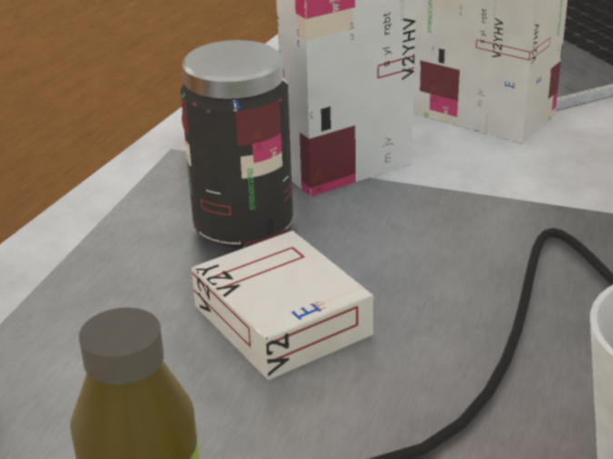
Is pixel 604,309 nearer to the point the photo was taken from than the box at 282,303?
Yes.

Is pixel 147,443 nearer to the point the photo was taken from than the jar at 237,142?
Yes.

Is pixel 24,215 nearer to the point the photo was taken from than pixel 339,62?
No.

